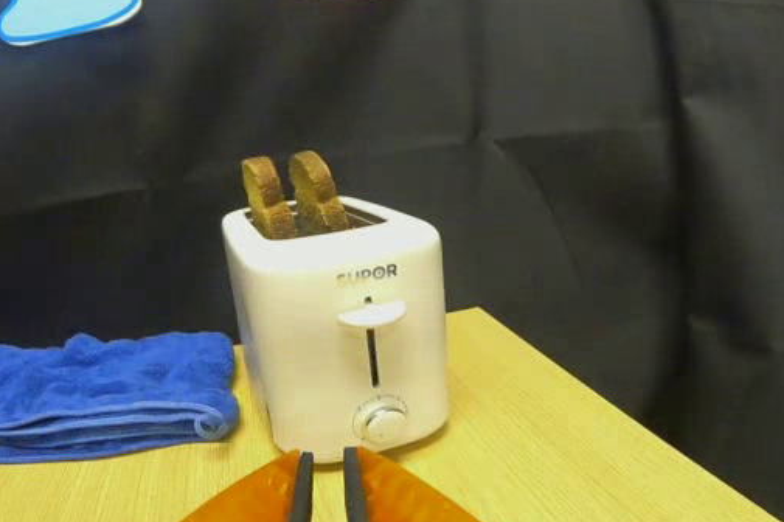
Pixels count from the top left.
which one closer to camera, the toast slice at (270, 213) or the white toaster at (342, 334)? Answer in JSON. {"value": "white toaster"}
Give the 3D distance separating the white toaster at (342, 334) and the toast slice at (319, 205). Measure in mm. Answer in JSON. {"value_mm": 121}
